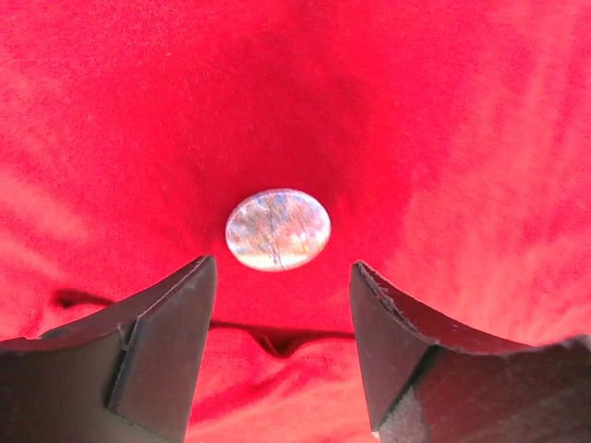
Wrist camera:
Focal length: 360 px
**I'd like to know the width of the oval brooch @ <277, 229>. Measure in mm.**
Probably around 45 mm.

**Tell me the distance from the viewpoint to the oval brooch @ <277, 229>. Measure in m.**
Around 0.153 m.

